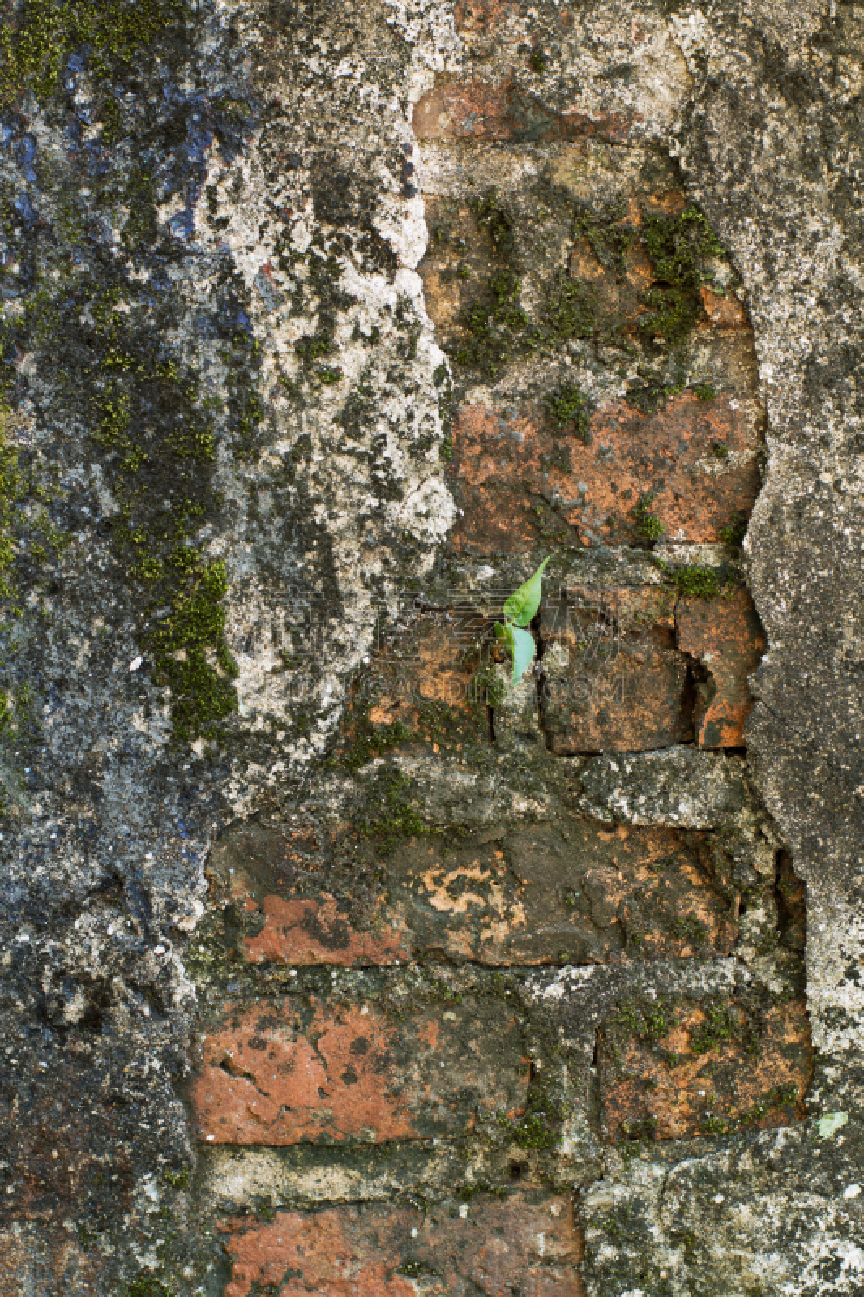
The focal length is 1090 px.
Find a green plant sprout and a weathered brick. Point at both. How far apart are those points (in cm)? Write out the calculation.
Green plant sprout: pixel (519, 621), depth: about 48.2 cm
Weathered brick: pixel (509, 903), depth: about 49.6 cm
Gap in the image plane: about 12.7 cm
Depth gap = 49.6 - 48.2 = 1.4 cm
Total distance = sqrt(gap in the image plane^2 + depth gap^2) = sqrt(12.7^2 + 1.4^2) = 12.8 cm
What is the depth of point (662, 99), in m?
0.466
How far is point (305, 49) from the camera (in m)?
0.449
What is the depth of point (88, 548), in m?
0.468
